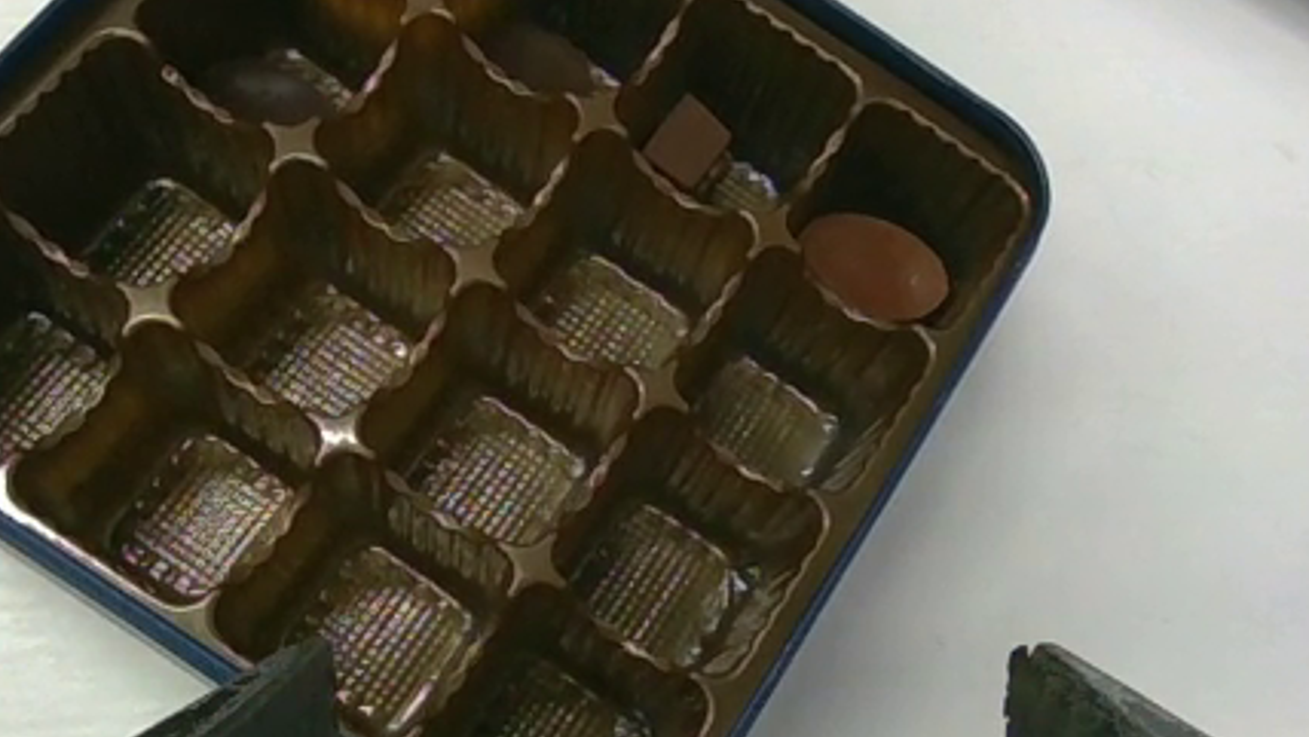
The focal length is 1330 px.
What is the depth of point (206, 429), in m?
0.28
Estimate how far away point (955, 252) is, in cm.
30.1
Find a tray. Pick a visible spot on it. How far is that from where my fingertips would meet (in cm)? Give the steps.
Where the fingertips would meet: pixel (667, 670), depth ≈ 15.0 cm
Tray: pixel (567, 380), depth ≈ 27.2 cm
Forward = object depth − fingertip depth = 27.2 − 15.0 = 12.2 cm
Right of the fingertips ≈ -2.2 cm
Down from the fingertips ≈ -4.6 cm
Distance = √(forward² + right² + down²) = √(12.2² + (-2.2)² + (-4.6)²) = 13.2 cm
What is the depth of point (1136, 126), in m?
0.35
